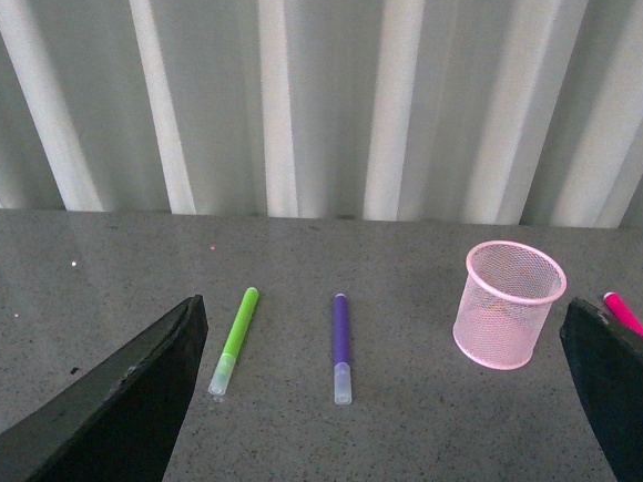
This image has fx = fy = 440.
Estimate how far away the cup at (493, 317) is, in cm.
44.3
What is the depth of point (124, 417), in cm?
6.9
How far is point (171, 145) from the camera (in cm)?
59.3
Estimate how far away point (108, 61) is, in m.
0.575
